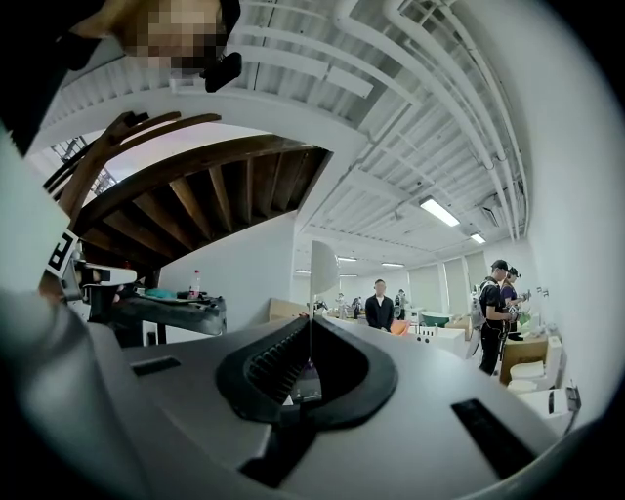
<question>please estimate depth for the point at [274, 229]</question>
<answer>About 2.11 meters.</answer>
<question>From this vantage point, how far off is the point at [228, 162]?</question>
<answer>About 0.80 meters.</answer>
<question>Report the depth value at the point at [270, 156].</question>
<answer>About 1.06 meters.</answer>
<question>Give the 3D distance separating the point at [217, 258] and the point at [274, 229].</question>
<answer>About 0.87 meters.</answer>
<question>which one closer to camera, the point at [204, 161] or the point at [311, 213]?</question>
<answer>The point at [204, 161].</answer>
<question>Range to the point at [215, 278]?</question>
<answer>About 1.61 meters.</answer>
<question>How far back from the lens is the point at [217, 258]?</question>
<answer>About 1.68 meters.</answer>
